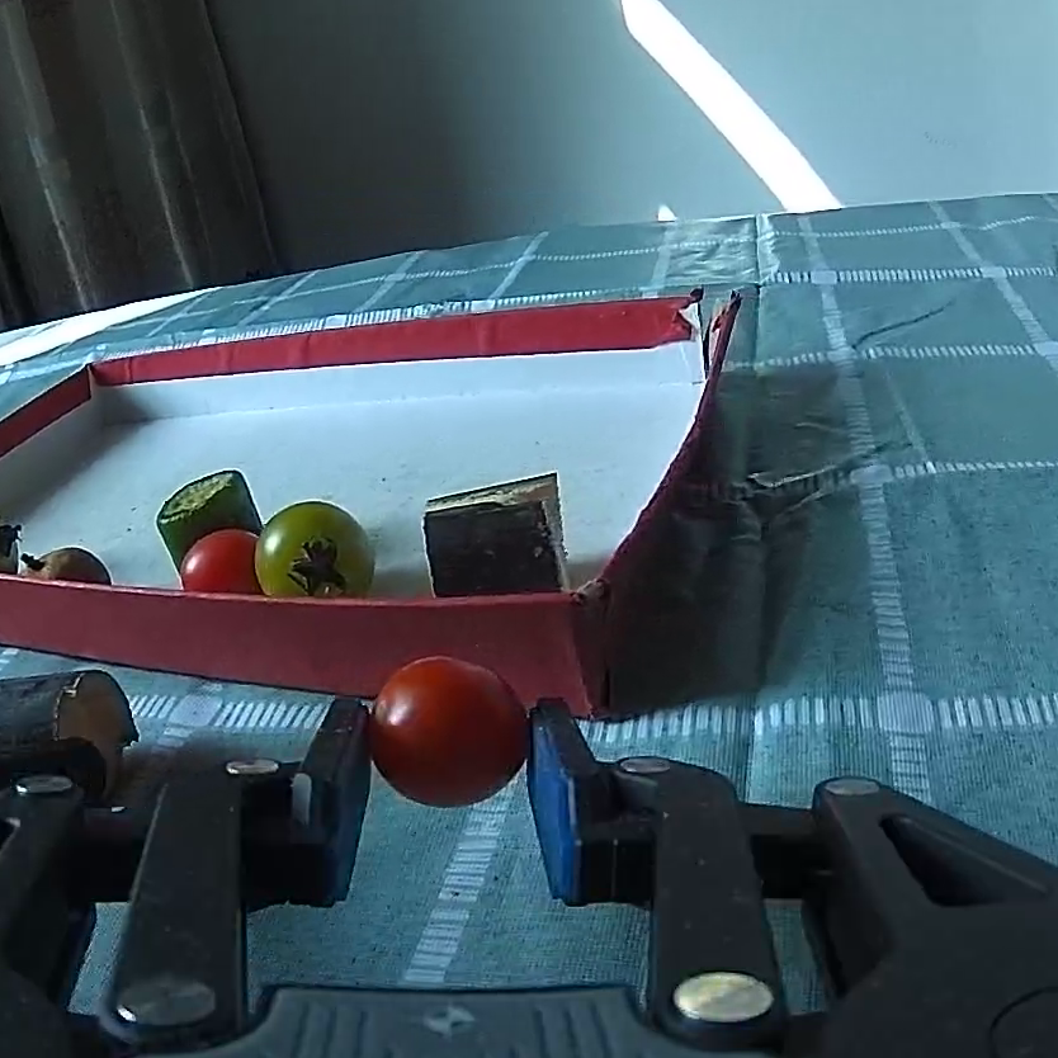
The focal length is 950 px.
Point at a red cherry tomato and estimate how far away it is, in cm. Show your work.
Location: (449, 731)
Edges: (425, 805), (472, 664)
Size in the image = sqrt((472 - 425)^2 + (805 - 664)^2) = 149 px
Physical size: about 2.1 cm
Depth = focal length * physical size / size in the image = 950 * 2.1 / 149 = 13.4 cm
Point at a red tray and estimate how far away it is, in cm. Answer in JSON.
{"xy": [330, 633], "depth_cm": 22.2}
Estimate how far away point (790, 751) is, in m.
0.184
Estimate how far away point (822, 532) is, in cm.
25.4
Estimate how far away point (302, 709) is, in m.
0.237
